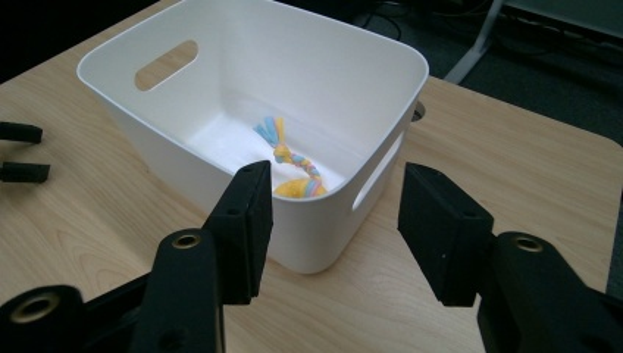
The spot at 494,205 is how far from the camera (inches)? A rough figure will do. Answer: 13 in
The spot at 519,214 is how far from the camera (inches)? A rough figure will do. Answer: 13 in
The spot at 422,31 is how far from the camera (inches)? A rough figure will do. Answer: 64 in
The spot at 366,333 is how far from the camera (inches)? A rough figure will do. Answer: 11 in
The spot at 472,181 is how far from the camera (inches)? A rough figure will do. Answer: 14 in
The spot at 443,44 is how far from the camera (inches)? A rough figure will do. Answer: 61 in
